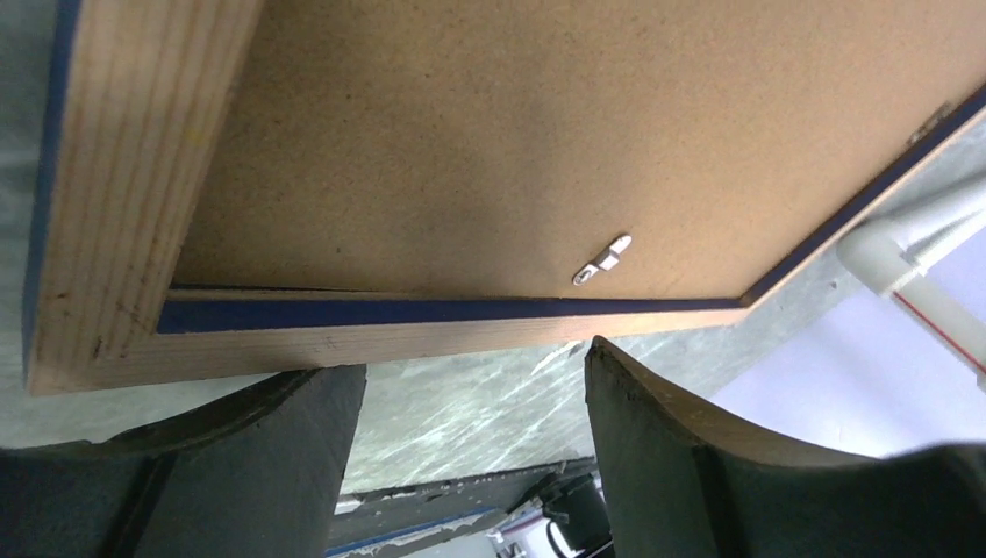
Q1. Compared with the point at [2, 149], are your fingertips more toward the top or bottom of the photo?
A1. bottom

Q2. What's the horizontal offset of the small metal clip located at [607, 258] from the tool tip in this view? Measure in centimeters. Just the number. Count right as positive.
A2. 4.4

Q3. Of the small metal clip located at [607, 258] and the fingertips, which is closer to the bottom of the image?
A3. the fingertips

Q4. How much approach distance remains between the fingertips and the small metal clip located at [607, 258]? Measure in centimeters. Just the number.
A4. 3.2

